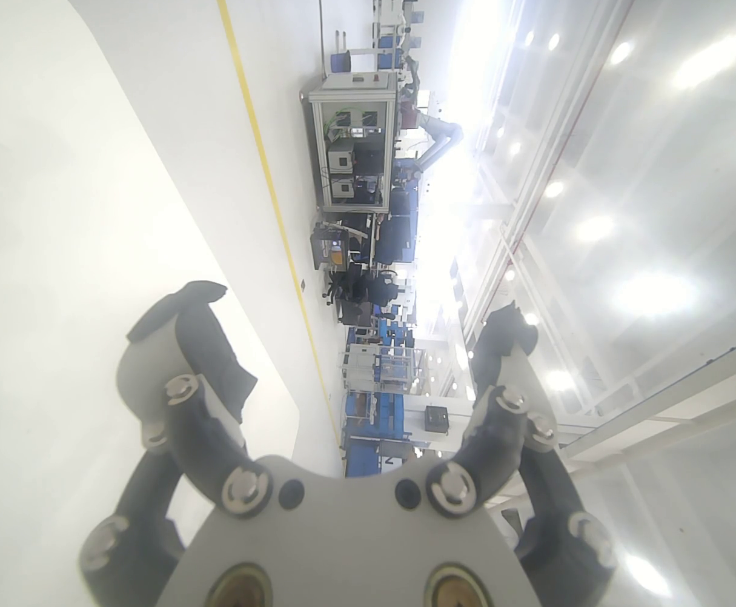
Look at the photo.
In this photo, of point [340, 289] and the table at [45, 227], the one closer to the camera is the table at [45, 227].
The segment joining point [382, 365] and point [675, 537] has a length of 5.32 m.
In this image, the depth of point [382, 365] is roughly 6.79 m.
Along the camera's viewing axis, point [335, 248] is 3.35 m out.
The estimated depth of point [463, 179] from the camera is 9.43 m.
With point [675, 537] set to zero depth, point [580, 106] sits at 1.90 m.
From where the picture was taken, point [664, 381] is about 4.55 m away.
